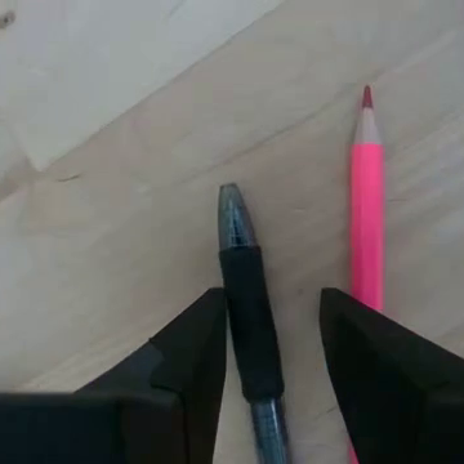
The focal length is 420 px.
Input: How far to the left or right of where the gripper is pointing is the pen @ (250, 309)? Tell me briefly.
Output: 7 mm left.
